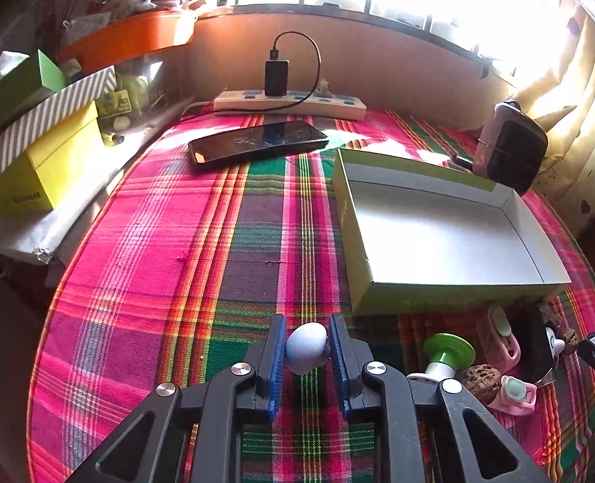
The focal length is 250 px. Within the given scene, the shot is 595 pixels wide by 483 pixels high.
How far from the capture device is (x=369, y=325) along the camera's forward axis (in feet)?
0.457

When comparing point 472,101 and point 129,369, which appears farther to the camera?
point 472,101

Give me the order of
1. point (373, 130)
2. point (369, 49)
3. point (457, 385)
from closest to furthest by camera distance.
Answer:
point (457, 385) → point (373, 130) → point (369, 49)

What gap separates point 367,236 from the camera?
18.7cm

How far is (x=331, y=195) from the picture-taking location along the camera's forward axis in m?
0.219

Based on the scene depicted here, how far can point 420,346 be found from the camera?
0.130 m

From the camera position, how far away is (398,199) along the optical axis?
22.4 cm

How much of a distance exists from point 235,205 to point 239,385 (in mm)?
160

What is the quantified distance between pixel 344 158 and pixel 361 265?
0.126 metres

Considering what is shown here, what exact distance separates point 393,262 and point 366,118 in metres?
0.330

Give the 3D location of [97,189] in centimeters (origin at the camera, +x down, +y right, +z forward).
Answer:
(-6.9, -25.0, 23.2)

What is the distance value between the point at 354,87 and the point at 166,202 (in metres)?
0.469

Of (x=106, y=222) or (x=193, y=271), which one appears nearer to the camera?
(x=193, y=271)

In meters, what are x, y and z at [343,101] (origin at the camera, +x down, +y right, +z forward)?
(-0.243, 0.076, 0.376)

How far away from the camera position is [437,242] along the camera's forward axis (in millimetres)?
190

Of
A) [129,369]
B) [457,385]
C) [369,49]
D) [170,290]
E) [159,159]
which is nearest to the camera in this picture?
[457,385]

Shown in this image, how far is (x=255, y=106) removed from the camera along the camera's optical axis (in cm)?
35.9

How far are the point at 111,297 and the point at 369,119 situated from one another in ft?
1.473

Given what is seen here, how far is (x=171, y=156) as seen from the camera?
25.7cm

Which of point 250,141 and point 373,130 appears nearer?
point 250,141

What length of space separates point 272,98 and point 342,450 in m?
0.438

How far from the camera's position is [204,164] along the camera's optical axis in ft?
0.754

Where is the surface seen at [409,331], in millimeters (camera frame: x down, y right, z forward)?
(56, 69, 136)
